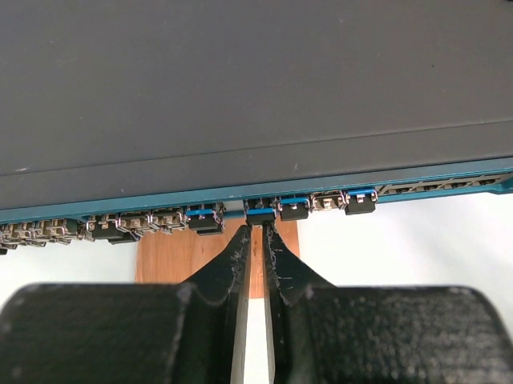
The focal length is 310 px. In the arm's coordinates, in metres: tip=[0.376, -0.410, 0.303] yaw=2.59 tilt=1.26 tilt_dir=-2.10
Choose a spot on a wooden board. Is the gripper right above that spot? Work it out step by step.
Wooden board: pixel (168, 258)
Spot straight below the gripper: (255, 231)
Offset right in the picture ~ -0.132 m
Offset up in the picture ~ 0.036 m (measured parallel to the ground, though from here the point appears below the landing spot)
Picture right, in the arm's axes = (cos(yaw), sin(yaw)) = (cos(2.59), sin(2.59)) = (-0.852, 0.524)
Picture up, in the arm's axes = (-sin(yaw), cos(yaw)) = (-0.524, -0.852)
Move = offset right * picture right + offset up * picture up = -0.132 * (-0.852, 0.524) + 0.036 * (-0.524, -0.852) = (0.094, -0.100) m
Goal = tip + move = (0.376, -0.410) + (0.094, -0.100) = (0.470, -0.510) m
Length of the move = sqrt(0.094**2 + (-0.100)**2) = 0.137 m
Lined up (within 0.02 m)? 0.137 >= 0.02, so no
